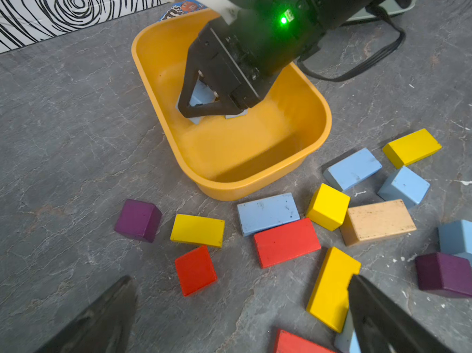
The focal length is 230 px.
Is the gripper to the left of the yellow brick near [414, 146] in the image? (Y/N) Y
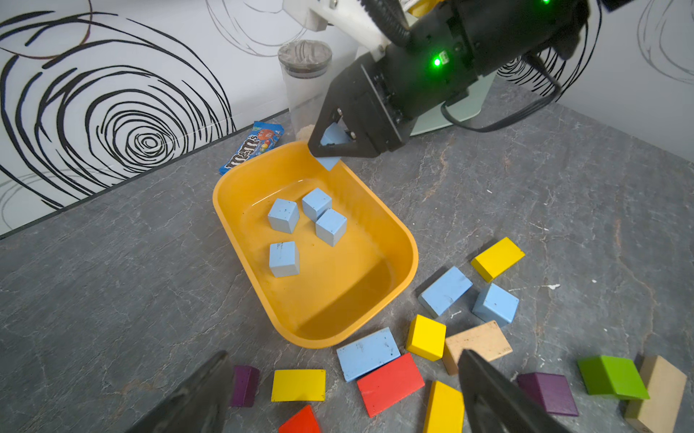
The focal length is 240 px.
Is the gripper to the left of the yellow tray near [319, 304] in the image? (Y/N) N
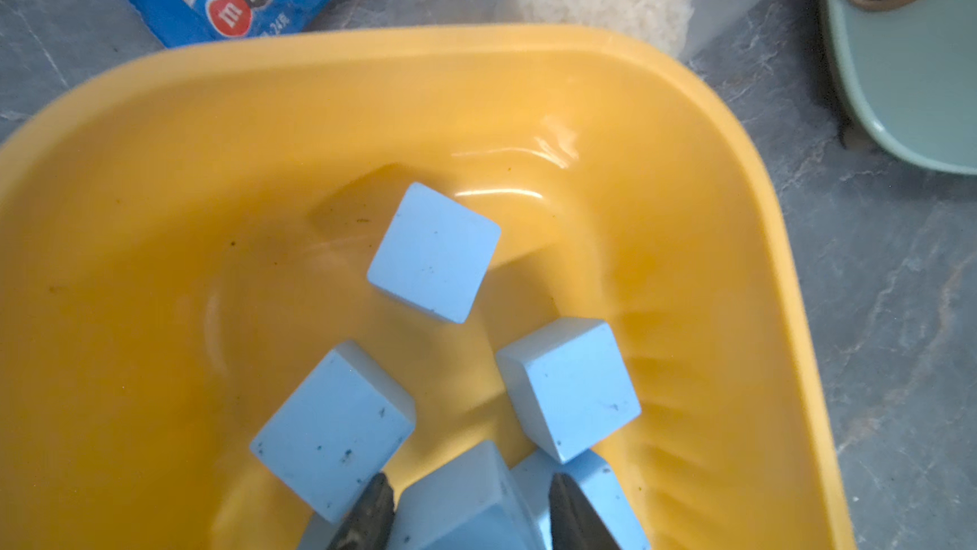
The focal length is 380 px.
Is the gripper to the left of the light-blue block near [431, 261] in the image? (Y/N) N
